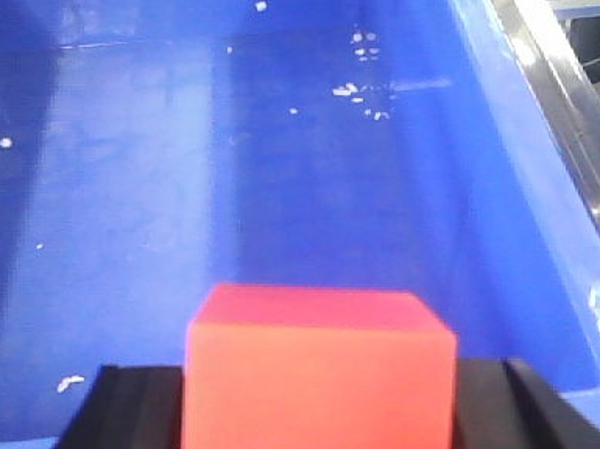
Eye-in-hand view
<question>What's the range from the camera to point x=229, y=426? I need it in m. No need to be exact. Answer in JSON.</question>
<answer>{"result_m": 0.10}</answer>
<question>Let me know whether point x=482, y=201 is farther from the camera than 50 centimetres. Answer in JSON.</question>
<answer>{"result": false}</answer>
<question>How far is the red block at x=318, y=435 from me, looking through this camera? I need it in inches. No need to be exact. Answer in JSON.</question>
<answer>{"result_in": 4}</answer>
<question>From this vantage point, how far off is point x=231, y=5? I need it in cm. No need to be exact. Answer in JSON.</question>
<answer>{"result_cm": 61}</answer>
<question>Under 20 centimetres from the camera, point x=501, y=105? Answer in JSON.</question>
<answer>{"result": false}</answer>
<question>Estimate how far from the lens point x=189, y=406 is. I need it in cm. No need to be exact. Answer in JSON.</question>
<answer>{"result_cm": 10}</answer>
